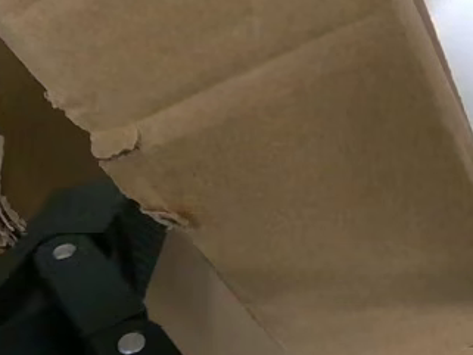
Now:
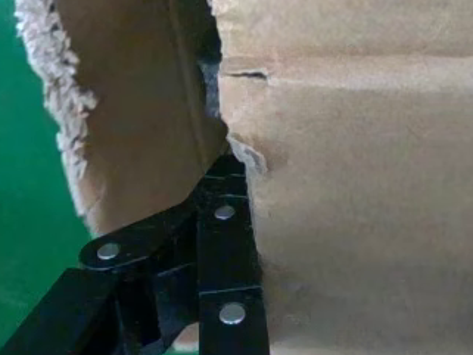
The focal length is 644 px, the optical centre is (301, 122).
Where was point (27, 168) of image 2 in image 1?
out of view
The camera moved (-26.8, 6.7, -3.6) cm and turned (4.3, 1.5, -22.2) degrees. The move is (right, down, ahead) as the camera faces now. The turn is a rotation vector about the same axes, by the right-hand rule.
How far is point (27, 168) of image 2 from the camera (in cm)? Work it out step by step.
Same point in image 1: out of view, so can't triangulate
Depth by eye ≈ 143.7 cm
